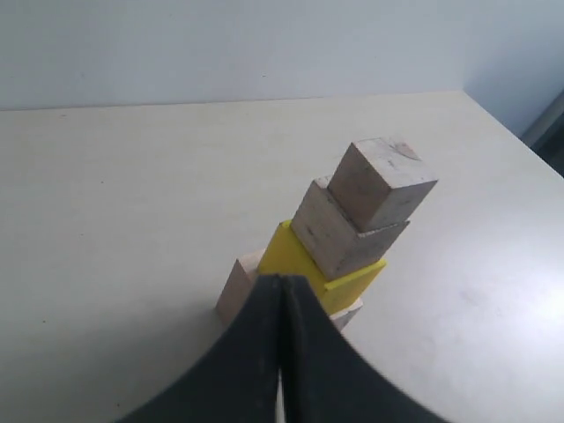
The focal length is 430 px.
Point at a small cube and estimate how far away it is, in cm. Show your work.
Position in the image: (381, 181)
Endpoints: (345, 211), (412, 152)
Size in the image = √((412 − 345)² + (211 − 152)²) = 89 px
True size ≈ 5.4 cm
Depth = focal length × true size ÷ size in the image = 430 × 5.4 ÷ 89 = 26.1 cm
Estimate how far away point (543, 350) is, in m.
0.508
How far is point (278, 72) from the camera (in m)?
0.644
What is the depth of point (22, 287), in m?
0.360
